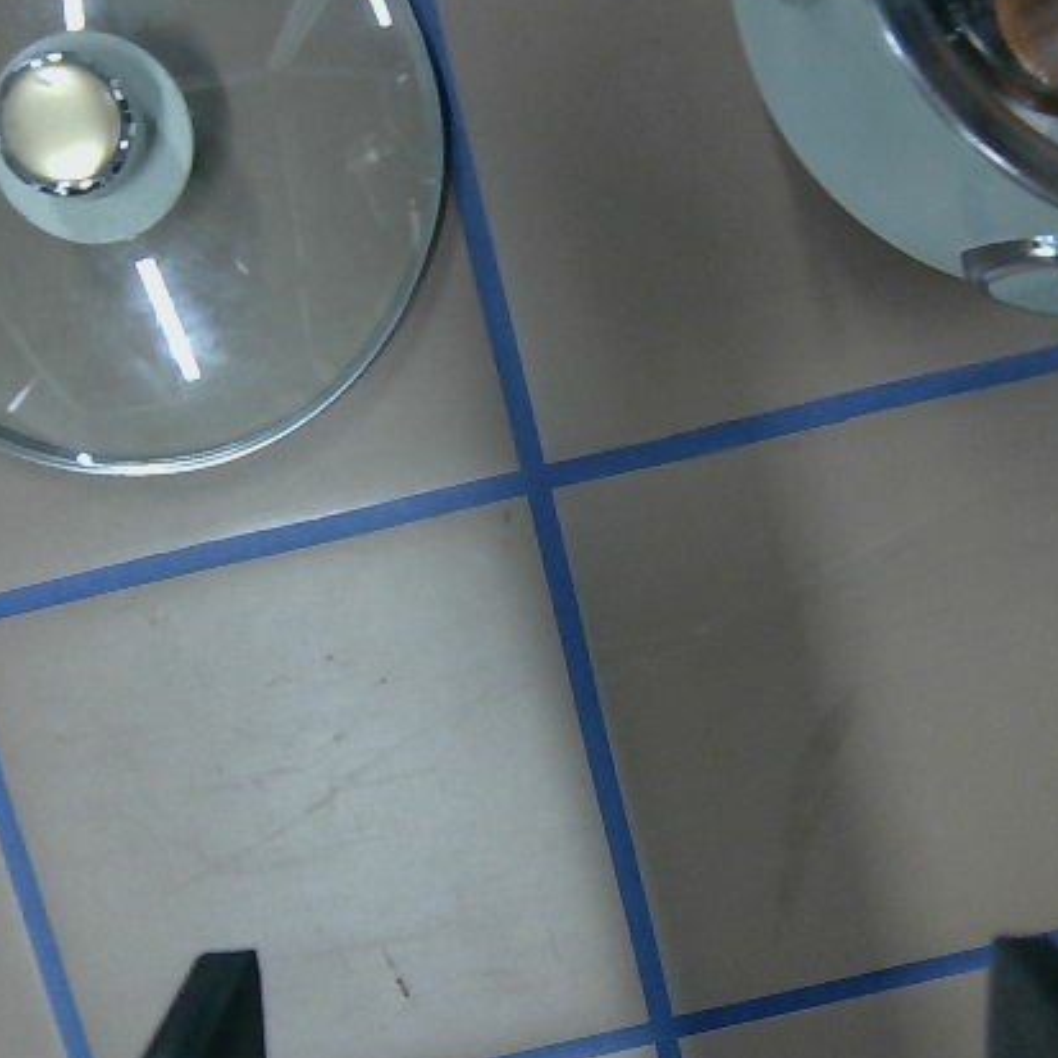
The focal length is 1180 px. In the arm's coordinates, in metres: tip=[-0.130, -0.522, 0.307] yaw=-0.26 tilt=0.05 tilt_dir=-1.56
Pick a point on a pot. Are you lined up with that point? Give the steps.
Pot: at (928, 162)
Where the gripper would land: (547, 576)
Offset right in the picture ≈ 0.107 m
Offset up in the picture ≈ 0.139 m
Picture right, in the arm's axes = (cos(yaw), sin(yaw)) = (cos(-0.26), sin(-0.26)) = (0.966, -0.257)
Picture up, in the arm's axes = (-sin(yaw), cos(yaw)) = (0.257, 0.966)
Move = offset right × picture right + offset up × picture up = 0.107 × (0.966, -0.257) + 0.139 × (0.257, 0.966) = (0.139, 0.107) m
Target = tip + move = (-0.130, -0.522) + (0.139, 0.107) = (0.009, -0.415) m
Distance to move = √(0.139² + 0.107²) = 0.175 m
Lined up (within 0.02 m)? 0.175 ≥ 0.02, so no
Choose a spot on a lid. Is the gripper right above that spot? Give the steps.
Lid: at (106, 183)
Where the gripper would land: (547, 576)
Offset right in the picture ≈ -0.143 m
Offset up in the picture ≈ 0.142 m
Picture right, in the arm's axes = (cos(yaw), sin(yaw)) = (cos(-0.26), sin(-0.26)) = (0.966, -0.257)
Picture up, in the arm's axes = (-sin(yaw), cos(yaw)) = (0.257, 0.966)
Move = offset right × picture right + offset up × picture up = -0.143 × (0.966, -0.257) + 0.142 × (0.257, 0.966) = (-0.102, 0.174) m
Target = tip + move = (-0.130, -0.522) + (-0.102, 0.174) = (-0.232, -0.348) m
Distance to move = √((-0.102)² + 0.174²) = 0.202 m
Lined up (within 0.02 m)? 0.202 ≥ 0.02, so no
